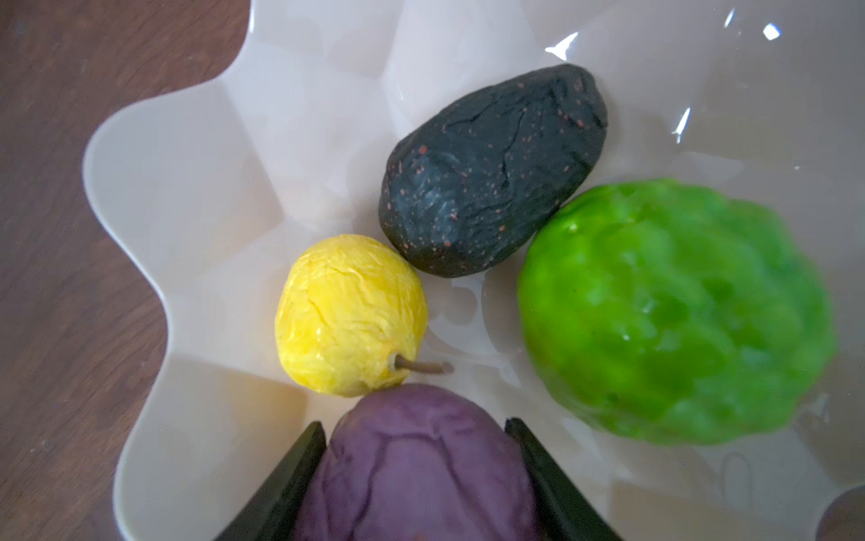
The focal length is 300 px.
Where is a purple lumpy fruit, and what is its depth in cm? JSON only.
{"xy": [421, 474], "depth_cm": 6.3}
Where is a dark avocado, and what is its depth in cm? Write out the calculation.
Pixel: (484, 171)
Edges: (393, 244), (598, 91)
Size in pixels = sqrt((598 - 393)^2 + (244 - 91)^2) = 256 px
Actual size: about 8.5 cm
Distance from the camera = focal length * actual size / size in pixels = 300 * 8.5 / 256 = 10.0 cm
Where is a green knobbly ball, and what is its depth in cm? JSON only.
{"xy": [677, 310], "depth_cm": 6.7}
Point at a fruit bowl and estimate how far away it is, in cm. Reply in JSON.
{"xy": [239, 167], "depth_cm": 11.3}
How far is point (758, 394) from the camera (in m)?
0.067
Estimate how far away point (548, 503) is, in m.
0.065
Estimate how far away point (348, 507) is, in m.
0.062
